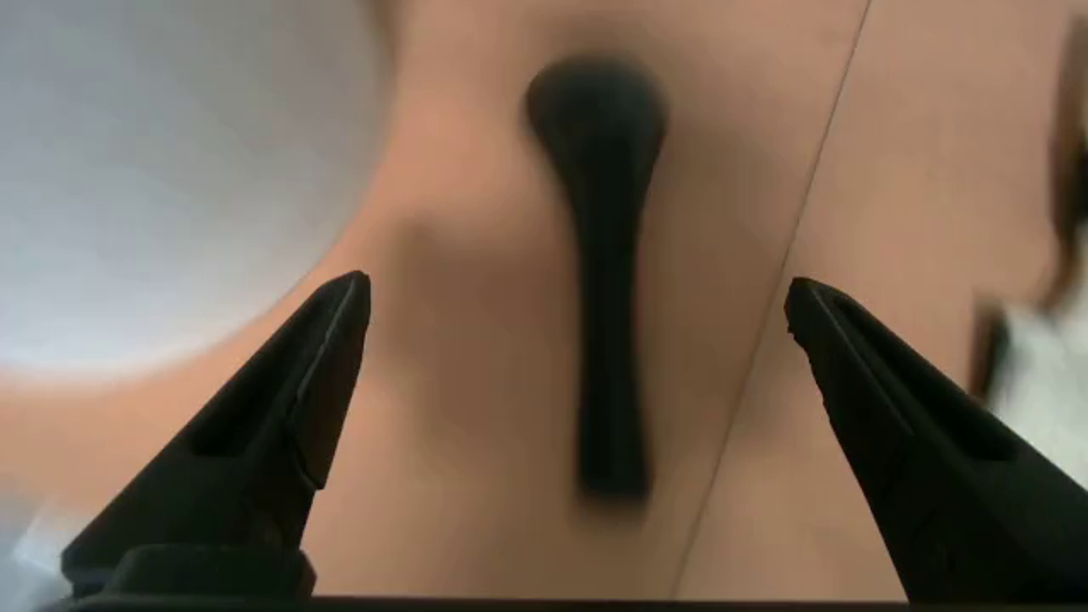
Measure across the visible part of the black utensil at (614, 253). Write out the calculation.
Physical size ≈ 15.7 cm
Endpoints: (587, 56), (648, 490)
Size in pixels = sqrt((648 - 587)^2 + (490 - 56)^2) = 438 px
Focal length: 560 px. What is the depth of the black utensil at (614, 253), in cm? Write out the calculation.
Distance = focal length * physical size / size in pixels = 560 * 15.7 / 438 = 20.1 cm
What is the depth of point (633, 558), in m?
0.17
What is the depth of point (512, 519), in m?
0.17
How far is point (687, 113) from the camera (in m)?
0.22
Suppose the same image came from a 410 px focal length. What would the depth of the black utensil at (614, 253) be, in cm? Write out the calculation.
Distance = focal length * physical size / size in pixels = 410 * 15.7 / 438 = 14.7 cm
